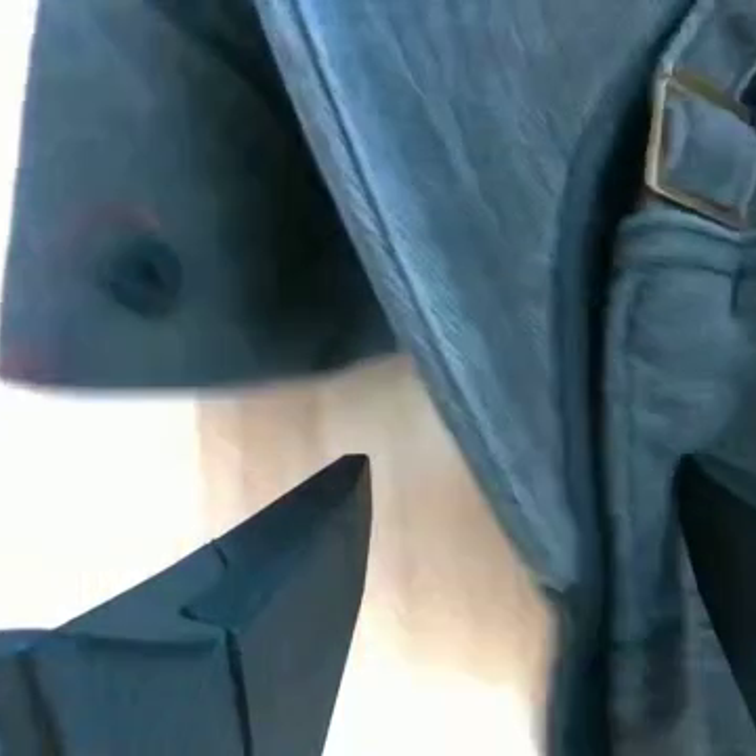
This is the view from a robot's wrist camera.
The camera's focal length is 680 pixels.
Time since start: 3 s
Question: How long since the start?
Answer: It has been 3 seconds since the start.

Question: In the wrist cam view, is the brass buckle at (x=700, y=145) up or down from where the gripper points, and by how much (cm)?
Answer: up: 5.3

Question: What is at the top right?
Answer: A metal buckle on blue fabric

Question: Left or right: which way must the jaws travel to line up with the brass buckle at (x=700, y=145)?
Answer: right

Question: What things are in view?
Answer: Blue denim-like fabric, a metal buckle, dark gripper fingers, a pale surface

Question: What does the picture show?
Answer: A close-up of blue denim-like fabric with a metal buckle over a pale surface, with dark gripper fingers at the lower edges.

